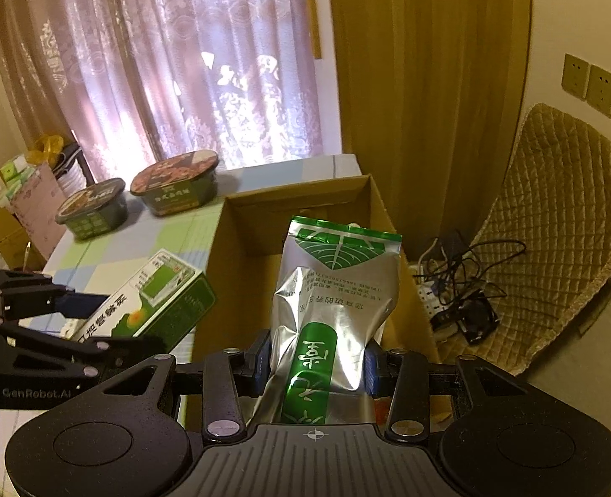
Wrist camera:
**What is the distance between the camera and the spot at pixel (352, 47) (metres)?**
0.564 m from the camera.

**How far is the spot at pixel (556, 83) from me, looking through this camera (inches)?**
Somewhere near 18.6 in.

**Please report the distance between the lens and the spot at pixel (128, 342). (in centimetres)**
Depth: 15.0 cm.

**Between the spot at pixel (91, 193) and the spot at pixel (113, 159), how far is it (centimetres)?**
Roughly 111.9 cm in a straight line.

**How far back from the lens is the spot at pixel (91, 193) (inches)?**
I'd say 24.7 in.

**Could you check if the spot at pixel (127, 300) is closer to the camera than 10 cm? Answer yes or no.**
No

